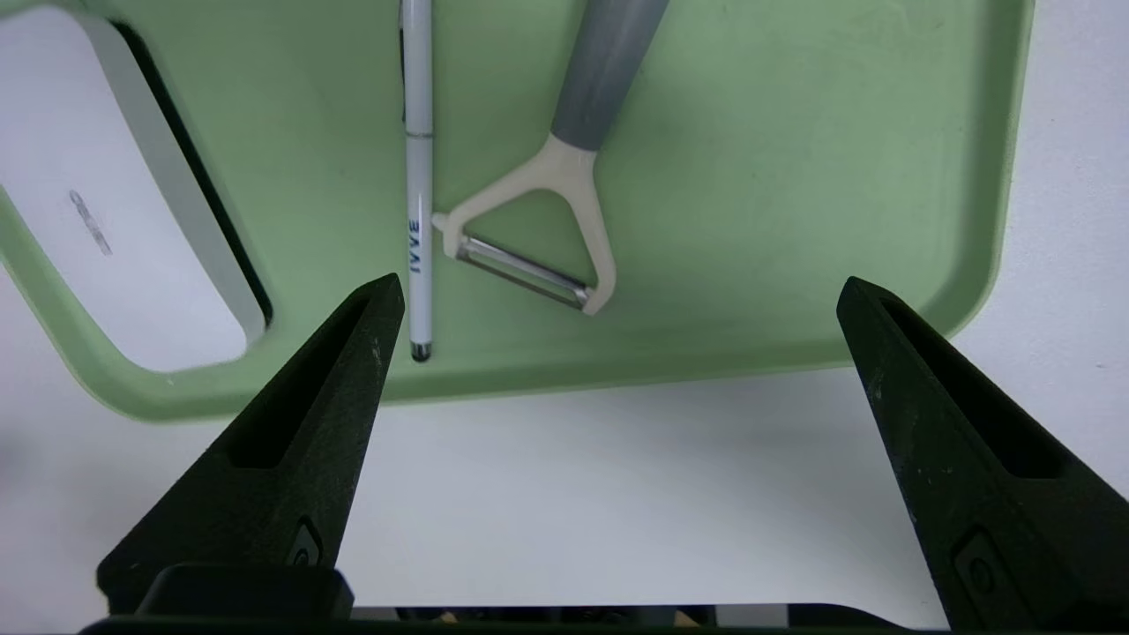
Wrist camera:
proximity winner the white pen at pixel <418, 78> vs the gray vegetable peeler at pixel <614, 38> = The gray vegetable peeler.
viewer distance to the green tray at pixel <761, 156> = 19.2 centimetres.
